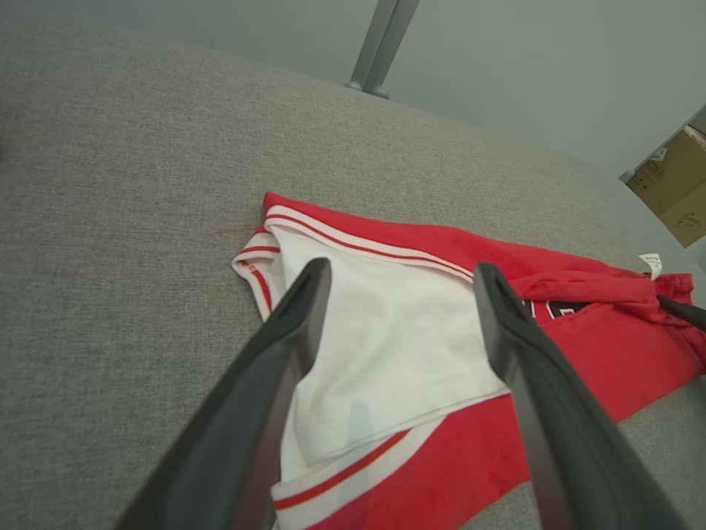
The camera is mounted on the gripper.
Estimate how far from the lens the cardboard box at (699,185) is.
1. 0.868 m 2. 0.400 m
1. 0.868 m

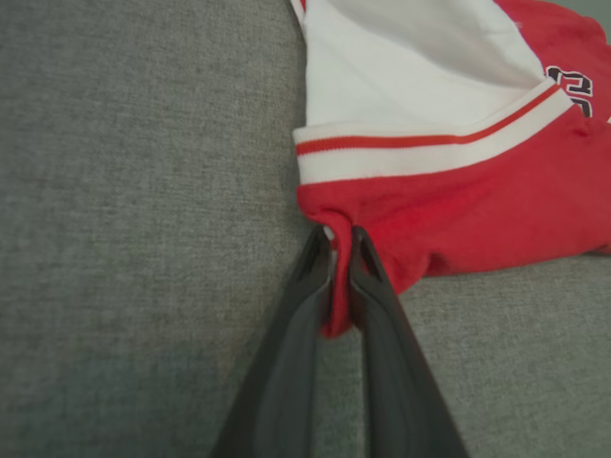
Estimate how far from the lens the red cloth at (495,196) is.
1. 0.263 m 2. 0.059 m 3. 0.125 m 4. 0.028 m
3. 0.125 m

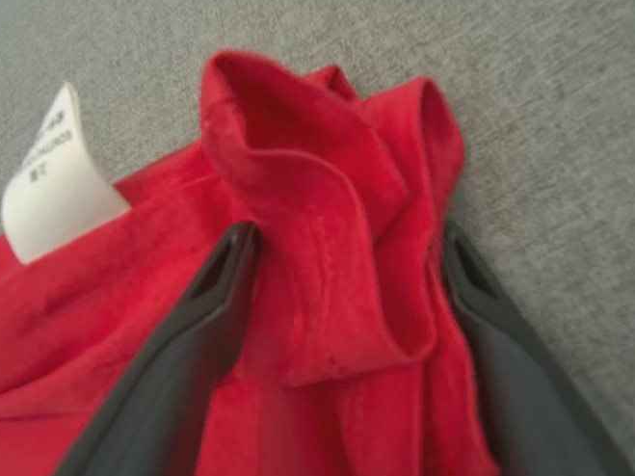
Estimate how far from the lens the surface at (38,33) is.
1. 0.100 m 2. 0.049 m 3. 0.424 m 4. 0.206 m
4. 0.206 m

